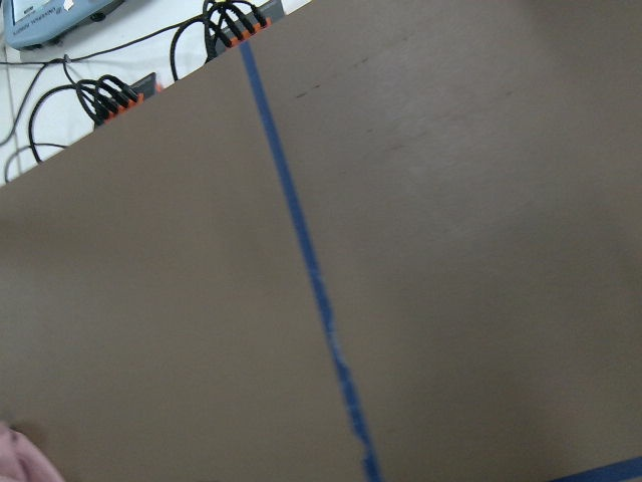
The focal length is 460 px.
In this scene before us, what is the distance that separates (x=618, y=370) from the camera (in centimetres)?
27.5

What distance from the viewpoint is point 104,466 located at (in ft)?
1.25

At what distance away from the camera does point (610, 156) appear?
29.8 centimetres

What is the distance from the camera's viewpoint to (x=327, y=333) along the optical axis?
34.0cm

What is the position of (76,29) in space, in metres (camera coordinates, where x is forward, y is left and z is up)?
(0.648, 0.344, 0.294)

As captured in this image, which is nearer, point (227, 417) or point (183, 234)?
point (227, 417)

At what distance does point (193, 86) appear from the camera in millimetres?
427

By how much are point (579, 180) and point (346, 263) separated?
0.542 feet

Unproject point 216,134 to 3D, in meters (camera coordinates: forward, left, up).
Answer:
(0.408, 0.093, 0.093)

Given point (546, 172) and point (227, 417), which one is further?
point (227, 417)

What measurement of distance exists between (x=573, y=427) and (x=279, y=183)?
0.864ft

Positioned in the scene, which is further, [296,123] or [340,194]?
[296,123]

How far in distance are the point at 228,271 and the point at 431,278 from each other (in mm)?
163

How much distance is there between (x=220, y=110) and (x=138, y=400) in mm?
255

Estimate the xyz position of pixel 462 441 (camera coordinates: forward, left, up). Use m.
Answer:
(0.295, -0.090, -0.129)

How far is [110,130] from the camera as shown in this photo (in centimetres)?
45.2

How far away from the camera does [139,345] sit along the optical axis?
0.39 meters

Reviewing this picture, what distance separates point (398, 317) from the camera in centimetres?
32.4

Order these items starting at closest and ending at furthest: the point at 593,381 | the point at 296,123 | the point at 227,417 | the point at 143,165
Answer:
1. the point at 593,381
2. the point at 227,417
3. the point at 296,123
4. the point at 143,165

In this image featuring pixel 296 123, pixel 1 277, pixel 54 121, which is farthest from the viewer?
pixel 54 121

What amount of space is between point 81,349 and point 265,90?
11.00 inches

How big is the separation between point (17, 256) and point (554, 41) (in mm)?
510

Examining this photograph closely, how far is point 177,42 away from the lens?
1.877 ft
